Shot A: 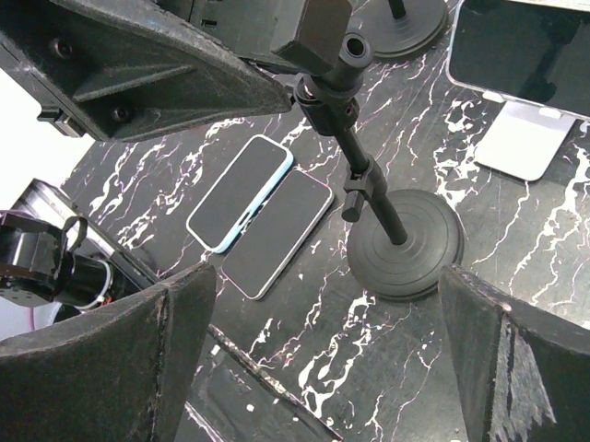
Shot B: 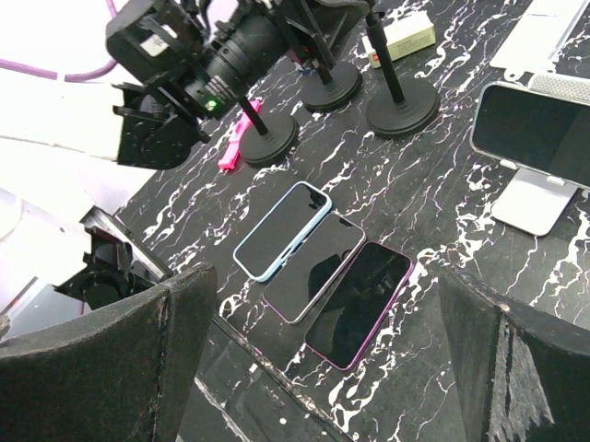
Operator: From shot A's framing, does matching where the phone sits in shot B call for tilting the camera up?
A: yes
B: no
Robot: A
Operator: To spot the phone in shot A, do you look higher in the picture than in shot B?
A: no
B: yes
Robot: B
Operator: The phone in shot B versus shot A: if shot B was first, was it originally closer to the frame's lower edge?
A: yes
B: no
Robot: A
